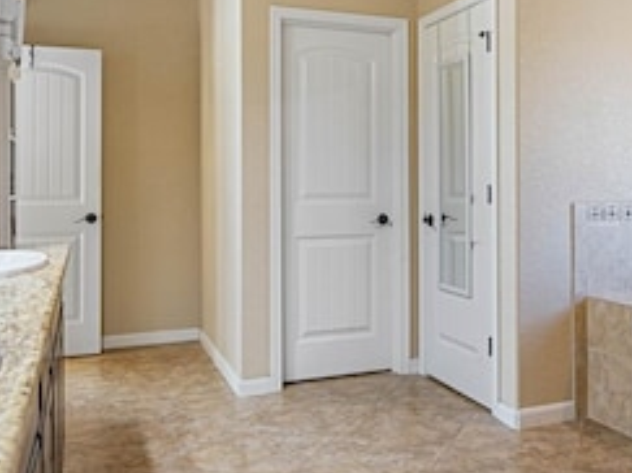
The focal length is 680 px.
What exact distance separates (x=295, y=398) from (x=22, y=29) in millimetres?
2605

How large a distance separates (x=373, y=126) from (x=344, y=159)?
251 mm

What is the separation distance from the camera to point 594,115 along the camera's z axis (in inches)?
116

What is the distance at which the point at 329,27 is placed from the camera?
355cm

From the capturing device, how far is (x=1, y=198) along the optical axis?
3.42 m

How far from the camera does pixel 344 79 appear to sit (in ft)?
11.9

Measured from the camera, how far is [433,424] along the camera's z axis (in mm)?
3022

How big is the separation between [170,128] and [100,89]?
1.71 feet

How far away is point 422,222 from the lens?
12.1 ft

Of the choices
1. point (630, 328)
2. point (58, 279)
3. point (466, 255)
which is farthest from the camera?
point (466, 255)

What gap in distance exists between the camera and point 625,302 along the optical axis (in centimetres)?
280

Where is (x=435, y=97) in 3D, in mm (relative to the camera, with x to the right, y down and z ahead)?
(652, -753, 3519)

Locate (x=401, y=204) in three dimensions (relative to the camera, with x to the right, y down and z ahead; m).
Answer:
(0.49, -0.19, 3.74)

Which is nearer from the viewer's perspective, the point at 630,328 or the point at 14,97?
the point at 630,328

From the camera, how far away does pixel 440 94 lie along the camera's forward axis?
3475 millimetres

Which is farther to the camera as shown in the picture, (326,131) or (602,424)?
(326,131)

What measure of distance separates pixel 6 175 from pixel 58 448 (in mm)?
1958

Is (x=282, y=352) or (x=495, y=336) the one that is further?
(x=282, y=352)

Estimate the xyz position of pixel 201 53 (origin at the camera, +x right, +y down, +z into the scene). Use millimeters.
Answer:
(-753, -1258, 4578)

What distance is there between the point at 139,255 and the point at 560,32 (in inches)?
120

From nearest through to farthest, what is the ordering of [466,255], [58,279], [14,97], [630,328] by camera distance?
[58,279] → [630,328] → [466,255] → [14,97]

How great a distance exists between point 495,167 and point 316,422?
4.57ft

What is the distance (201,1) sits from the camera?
4509 millimetres
